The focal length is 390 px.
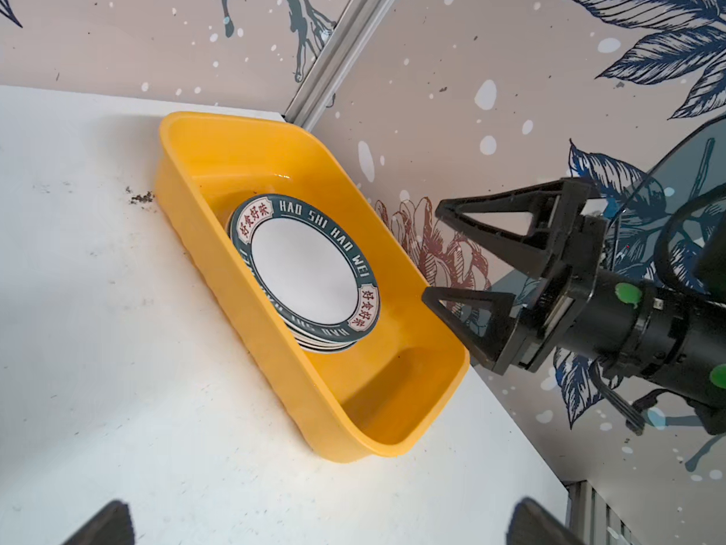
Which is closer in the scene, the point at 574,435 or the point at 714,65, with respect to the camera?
the point at 714,65

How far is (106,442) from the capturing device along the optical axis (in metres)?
0.229

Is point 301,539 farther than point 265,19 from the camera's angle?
No

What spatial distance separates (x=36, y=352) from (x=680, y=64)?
0.649 m

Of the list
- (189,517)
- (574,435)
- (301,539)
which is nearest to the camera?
(189,517)

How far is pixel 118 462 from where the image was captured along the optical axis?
228 millimetres

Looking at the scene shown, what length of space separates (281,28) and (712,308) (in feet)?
1.837

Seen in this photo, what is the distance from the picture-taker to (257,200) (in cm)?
41.9

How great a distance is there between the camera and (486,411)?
1.818ft

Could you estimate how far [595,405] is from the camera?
59.6 cm

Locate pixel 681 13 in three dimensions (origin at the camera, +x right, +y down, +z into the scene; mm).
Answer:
(327, -250, 463)

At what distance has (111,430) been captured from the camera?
0.234 meters

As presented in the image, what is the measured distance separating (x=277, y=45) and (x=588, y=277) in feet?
1.718

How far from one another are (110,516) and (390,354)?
1.376 feet

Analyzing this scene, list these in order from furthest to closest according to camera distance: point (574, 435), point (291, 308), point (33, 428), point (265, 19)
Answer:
point (574, 435)
point (265, 19)
point (291, 308)
point (33, 428)

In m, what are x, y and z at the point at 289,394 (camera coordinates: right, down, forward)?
(-0.061, 0.093, 0.311)

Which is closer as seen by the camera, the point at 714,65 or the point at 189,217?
the point at 189,217

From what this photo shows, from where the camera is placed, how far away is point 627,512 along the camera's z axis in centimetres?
61.5

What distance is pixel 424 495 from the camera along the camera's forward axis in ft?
1.278

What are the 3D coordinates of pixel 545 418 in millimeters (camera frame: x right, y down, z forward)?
(278, 214, 637)

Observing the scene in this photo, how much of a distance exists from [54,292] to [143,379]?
87 millimetres

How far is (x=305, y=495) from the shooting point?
0.304 meters

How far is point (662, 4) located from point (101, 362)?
24.79 inches
